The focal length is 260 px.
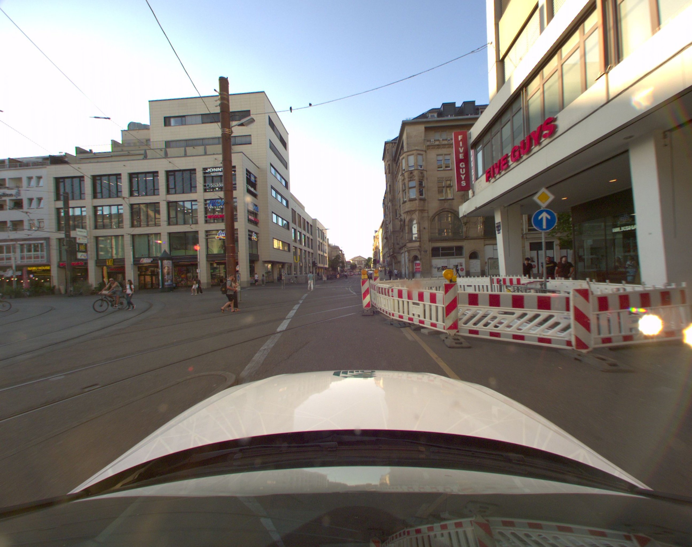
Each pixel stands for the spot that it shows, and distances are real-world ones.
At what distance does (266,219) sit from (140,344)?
3772 cm

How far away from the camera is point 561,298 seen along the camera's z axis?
4.54m

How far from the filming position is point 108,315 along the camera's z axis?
453 inches

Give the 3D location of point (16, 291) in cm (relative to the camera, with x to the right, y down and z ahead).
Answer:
(-4337, 250, 3360)

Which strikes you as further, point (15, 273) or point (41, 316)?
point (15, 273)

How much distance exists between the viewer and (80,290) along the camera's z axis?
34277mm

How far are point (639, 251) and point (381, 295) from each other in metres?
6.42

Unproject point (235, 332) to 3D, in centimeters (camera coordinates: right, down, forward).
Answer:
(-311, 159, 695)

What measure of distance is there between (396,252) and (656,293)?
137ft

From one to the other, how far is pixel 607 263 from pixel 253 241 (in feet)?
134

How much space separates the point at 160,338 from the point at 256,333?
8.05 ft

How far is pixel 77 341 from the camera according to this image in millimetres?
6630

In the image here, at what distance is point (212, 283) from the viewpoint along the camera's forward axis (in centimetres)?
4129

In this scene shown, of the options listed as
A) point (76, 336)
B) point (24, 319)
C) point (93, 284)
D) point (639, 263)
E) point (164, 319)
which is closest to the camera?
point (639, 263)

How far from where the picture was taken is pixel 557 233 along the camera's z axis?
27.8 meters

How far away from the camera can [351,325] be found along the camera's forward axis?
282 inches

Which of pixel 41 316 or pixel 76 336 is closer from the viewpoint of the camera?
pixel 76 336

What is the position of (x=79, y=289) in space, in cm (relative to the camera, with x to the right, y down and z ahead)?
(-3576, 227, 3415)

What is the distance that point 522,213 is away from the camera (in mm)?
11207

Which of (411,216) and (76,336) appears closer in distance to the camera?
(76,336)

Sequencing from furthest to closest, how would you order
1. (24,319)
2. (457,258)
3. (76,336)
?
(457,258) → (24,319) → (76,336)

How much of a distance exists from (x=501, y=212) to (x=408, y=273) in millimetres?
25239

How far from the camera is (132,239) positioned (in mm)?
37299
